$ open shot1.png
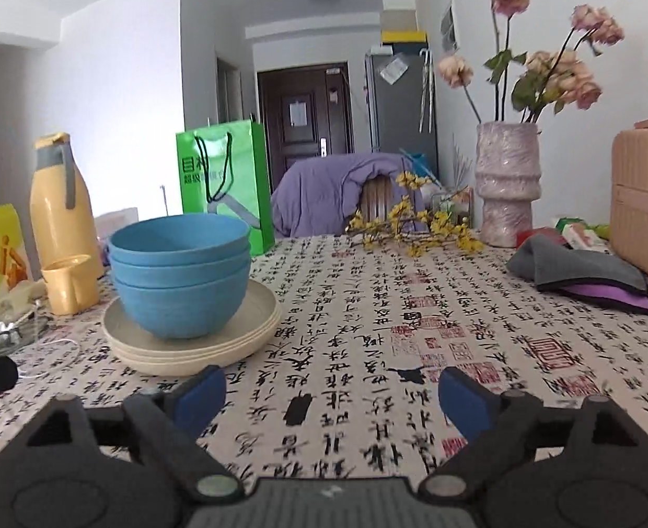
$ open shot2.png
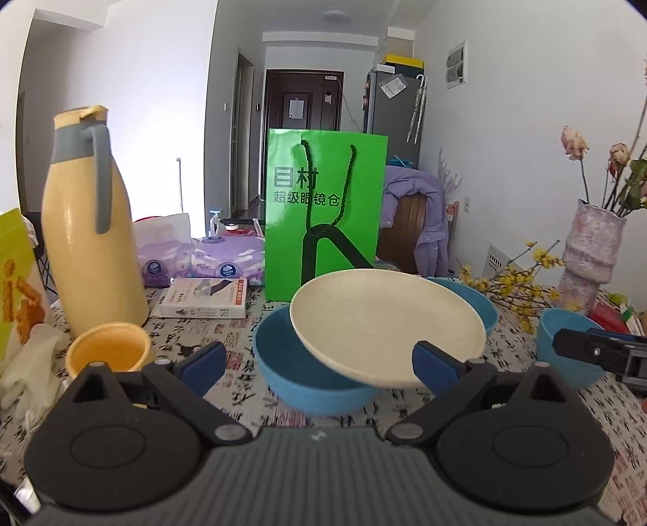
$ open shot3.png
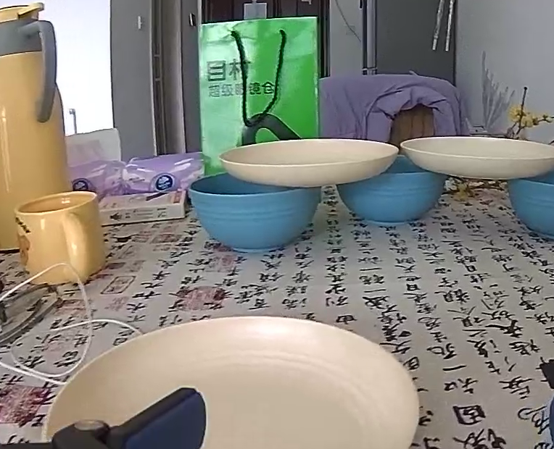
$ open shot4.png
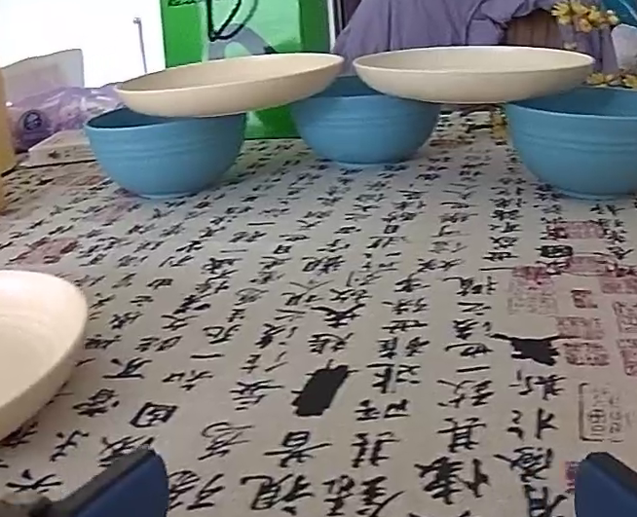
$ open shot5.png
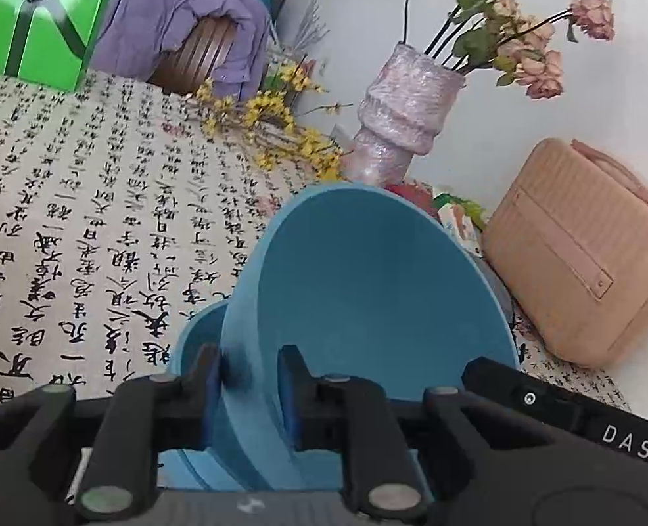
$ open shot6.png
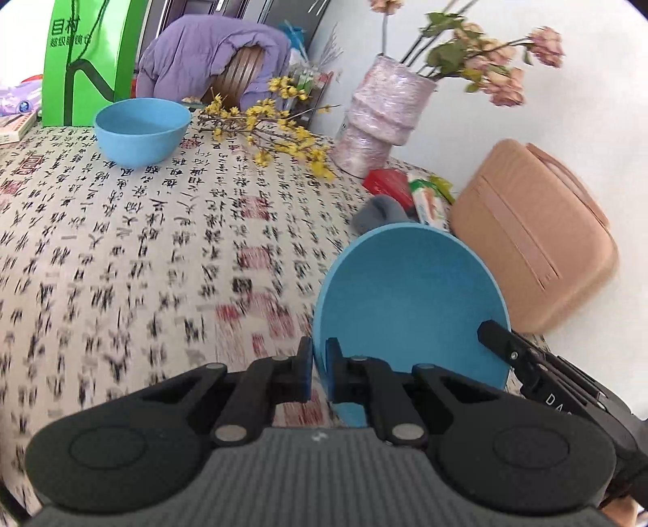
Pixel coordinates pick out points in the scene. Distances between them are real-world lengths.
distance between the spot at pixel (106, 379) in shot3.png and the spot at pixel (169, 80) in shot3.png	4.16 metres.
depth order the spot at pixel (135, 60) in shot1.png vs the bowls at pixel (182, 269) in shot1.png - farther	The spot at pixel (135, 60) in shot1.png.
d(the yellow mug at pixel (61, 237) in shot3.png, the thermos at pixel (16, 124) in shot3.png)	0.21 metres.
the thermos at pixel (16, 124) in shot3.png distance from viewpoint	0.61 metres.
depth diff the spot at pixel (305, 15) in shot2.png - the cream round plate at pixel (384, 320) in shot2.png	2.44 metres.
